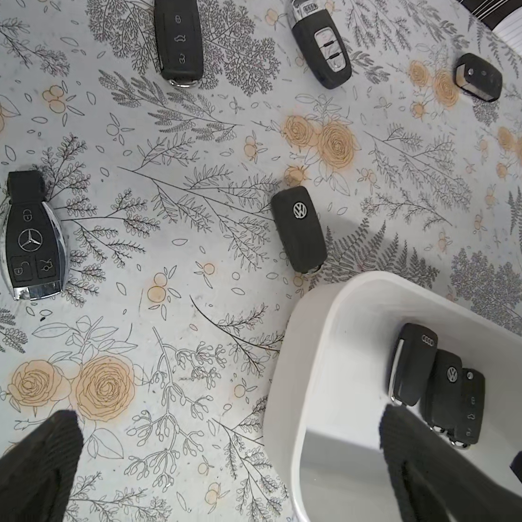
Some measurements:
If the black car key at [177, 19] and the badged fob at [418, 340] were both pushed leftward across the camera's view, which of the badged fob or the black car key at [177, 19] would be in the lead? the black car key
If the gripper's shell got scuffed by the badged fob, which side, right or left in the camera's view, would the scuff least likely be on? left
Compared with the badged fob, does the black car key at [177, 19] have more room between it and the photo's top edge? no
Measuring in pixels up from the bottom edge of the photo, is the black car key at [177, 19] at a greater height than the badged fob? yes
